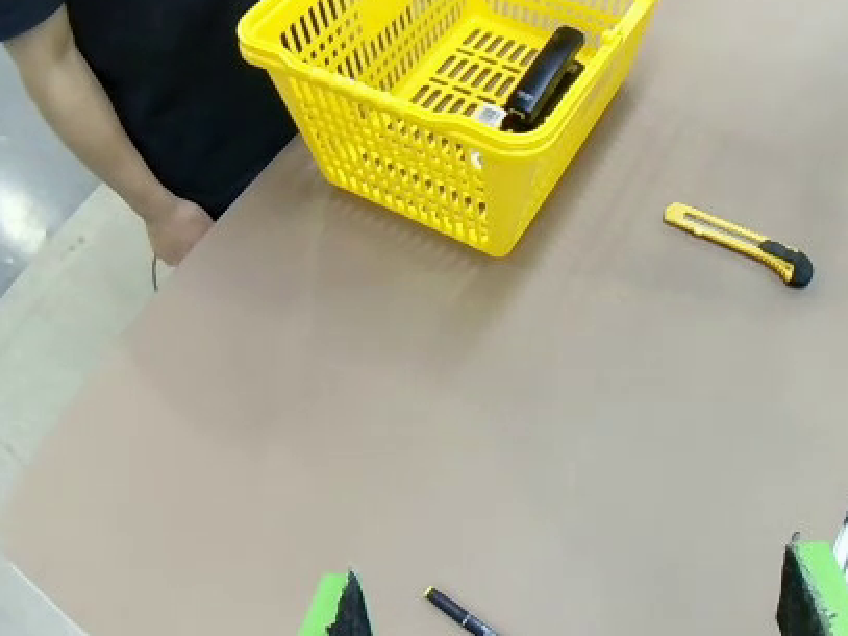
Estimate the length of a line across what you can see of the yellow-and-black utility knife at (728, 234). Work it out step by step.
Real span ~ 14.4 cm
Edges: (671, 205), (812, 276)
Span in pixels = sqrt((812 - 671)**2 + (276 - 205)**2) = 158 px
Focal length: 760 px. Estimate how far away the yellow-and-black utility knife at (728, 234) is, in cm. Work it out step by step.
Distance from the camera = focal length * real span / span in pixels = 760 * 14.4 / 158 = 69.3 cm
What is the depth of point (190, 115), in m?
0.722
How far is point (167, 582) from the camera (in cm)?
49.6
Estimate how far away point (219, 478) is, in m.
0.537
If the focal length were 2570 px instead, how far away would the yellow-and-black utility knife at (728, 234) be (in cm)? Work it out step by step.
Distance from the camera = focal length * real span / span in pixels = 2570 * 14.4 / 158 = 234.2 cm
